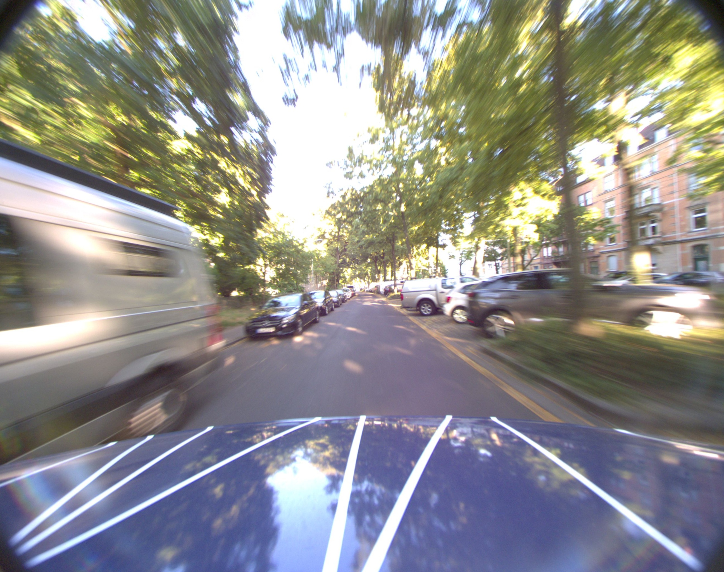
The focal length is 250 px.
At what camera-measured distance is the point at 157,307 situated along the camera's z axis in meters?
2.81

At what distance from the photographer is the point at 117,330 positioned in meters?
2.32

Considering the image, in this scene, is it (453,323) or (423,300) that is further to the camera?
(423,300)

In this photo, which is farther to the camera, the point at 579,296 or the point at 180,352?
the point at 579,296

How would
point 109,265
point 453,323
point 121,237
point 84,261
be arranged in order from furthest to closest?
point 453,323 > point 121,237 > point 109,265 > point 84,261

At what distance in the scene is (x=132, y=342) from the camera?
7.99 ft

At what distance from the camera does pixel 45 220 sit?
1993mm

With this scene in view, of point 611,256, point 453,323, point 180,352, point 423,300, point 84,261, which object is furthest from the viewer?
point 611,256

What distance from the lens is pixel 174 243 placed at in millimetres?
3314

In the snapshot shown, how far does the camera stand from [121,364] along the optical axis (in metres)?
2.33

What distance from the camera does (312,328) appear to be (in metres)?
10.8

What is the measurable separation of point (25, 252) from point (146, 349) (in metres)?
1.20

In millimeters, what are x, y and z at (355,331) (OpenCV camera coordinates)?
(-289, 1576, 9418)

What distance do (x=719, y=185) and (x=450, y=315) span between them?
15385 millimetres

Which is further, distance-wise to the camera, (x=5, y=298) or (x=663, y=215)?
(x=663, y=215)

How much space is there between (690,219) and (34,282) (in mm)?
45613

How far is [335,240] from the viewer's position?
4269 centimetres

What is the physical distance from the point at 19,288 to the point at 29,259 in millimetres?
214

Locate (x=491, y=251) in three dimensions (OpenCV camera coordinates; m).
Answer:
(21.83, -6.31, 43.38)

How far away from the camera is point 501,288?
6205mm

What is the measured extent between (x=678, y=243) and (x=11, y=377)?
4581 centimetres

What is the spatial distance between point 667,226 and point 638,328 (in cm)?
3872

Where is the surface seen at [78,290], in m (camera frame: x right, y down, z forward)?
(-2.35, 0.01, 2.09)
